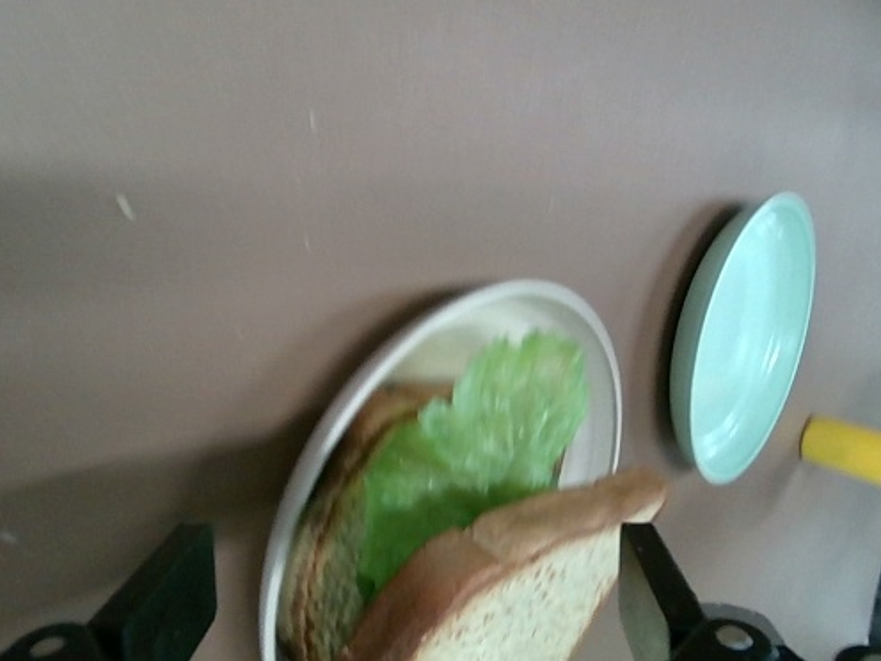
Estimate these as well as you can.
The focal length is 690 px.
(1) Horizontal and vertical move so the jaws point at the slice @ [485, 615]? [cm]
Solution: 1.7 right, 4.1 down
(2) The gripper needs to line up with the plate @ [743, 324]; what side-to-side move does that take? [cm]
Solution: 21.6 right
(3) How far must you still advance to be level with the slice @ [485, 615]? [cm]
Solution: 3.5
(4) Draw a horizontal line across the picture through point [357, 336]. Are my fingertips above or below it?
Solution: below
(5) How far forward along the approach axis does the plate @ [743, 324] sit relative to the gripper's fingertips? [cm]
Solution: 34.2
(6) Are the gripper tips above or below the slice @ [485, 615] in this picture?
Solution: above
